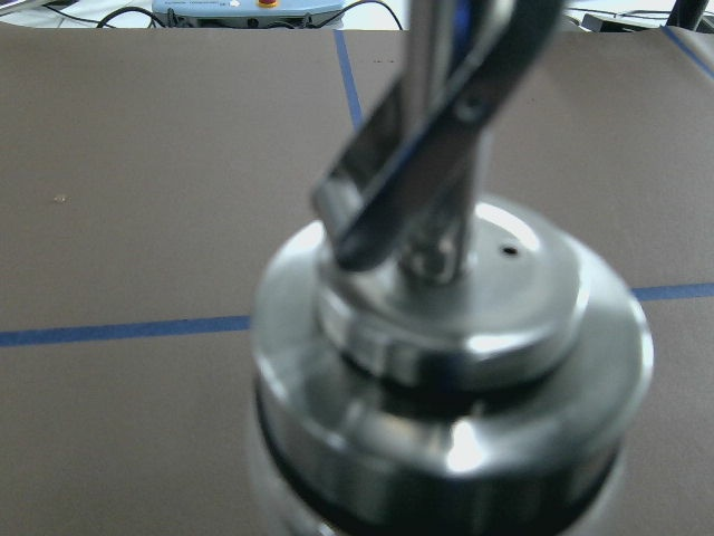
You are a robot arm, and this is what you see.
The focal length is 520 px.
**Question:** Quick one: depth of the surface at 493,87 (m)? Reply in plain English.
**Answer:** The surface at 493,87 lies at roughly 0.102 meters from the camera.

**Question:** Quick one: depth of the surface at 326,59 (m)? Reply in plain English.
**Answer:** The surface at 326,59 lies at roughly 0.523 meters from the camera.

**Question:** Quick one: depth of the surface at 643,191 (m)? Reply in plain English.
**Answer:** The surface at 643,191 lies at roughly 0.403 meters from the camera.

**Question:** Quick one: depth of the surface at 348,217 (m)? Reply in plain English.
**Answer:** The surface at 348,217 lies at roughly 0.126 meters from the camera.

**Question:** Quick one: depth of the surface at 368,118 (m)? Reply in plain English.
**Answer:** The surface at 368,118 lies at roughly 0.125 meters from the camera.

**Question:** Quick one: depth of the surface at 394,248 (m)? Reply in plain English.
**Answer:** The surface at 394,248 lies at roughly 0.127 meters from the camera.

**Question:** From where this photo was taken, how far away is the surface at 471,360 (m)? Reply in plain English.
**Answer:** In camera coordinates, the surface at 471,360 has a depth of 0.125 meters.

